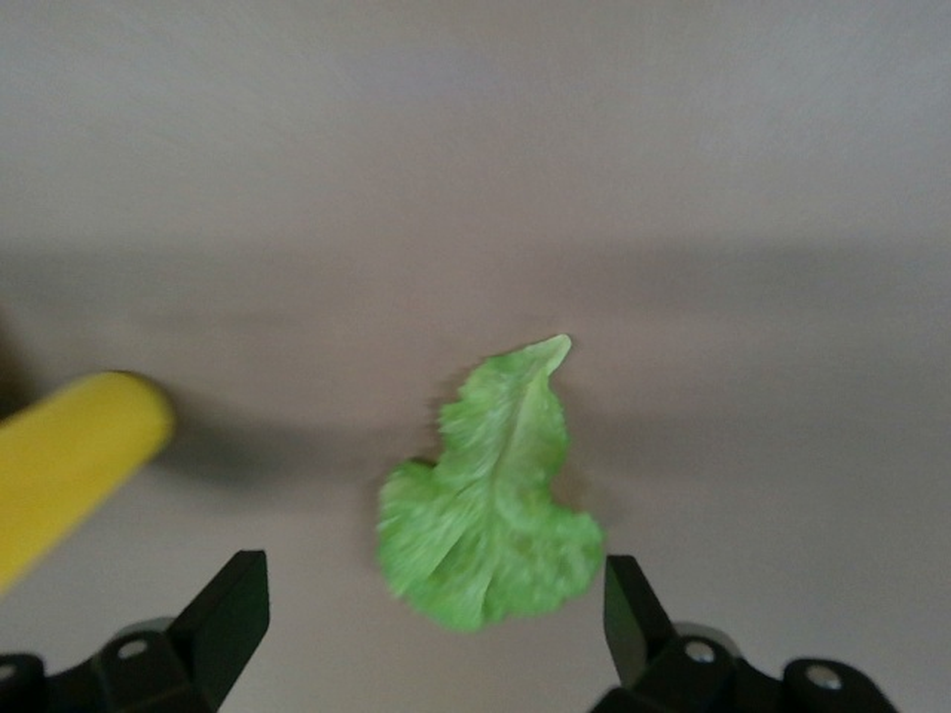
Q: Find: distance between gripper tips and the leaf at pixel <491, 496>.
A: 12.4 cm
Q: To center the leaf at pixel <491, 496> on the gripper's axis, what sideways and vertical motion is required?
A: 1.8 cm right, 2.3 cm down
